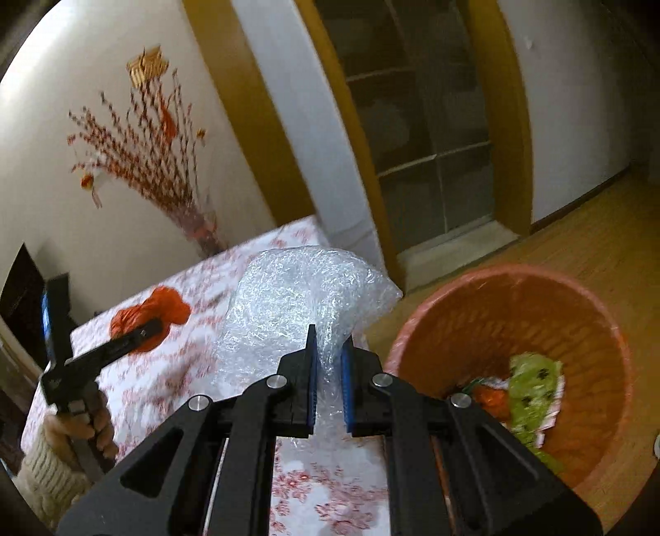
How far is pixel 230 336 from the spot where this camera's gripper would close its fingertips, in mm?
58

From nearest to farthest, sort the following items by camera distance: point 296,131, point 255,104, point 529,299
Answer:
1. point 529,299
2. point 255,104
3. point 296,131

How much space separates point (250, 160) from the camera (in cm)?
77.7

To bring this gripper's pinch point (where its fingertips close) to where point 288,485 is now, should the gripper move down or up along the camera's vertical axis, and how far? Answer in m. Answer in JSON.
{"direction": "down", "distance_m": 0.135}

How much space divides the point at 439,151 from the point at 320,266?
1.36m

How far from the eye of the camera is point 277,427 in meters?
0.06

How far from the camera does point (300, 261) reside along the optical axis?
13.9cm

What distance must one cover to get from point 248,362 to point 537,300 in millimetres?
319

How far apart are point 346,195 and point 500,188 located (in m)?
1.09

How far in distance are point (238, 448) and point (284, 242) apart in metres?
0.45

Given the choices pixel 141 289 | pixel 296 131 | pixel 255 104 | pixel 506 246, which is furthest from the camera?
pixel 506 246

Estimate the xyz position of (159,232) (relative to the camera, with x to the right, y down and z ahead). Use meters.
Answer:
(-0.673, -0.143, 0.841)

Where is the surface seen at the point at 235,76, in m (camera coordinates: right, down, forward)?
(-0.303, -0.622, 0.606)

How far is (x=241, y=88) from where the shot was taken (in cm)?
63.6

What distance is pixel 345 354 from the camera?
92 millimetres

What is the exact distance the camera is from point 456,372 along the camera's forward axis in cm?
31.7

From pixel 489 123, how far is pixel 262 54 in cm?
125.8

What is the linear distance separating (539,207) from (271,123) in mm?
1573

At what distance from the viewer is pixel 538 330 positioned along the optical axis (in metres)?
0.25

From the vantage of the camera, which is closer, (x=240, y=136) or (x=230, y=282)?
(x=230, y=282)

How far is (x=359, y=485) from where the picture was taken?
0.440 feet

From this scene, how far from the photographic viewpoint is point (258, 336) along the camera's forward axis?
0.416ft

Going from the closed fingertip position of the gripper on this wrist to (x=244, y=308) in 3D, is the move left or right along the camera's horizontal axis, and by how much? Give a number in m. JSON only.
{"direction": "left", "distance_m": 0.050}

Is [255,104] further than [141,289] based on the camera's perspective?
No

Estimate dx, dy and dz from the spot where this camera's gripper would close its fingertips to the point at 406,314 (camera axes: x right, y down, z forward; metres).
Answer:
(0.370, 0.186, 1.058)

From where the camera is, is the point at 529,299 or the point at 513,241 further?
the point at 513,241

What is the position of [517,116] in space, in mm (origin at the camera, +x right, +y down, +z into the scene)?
(959, -782, 857)
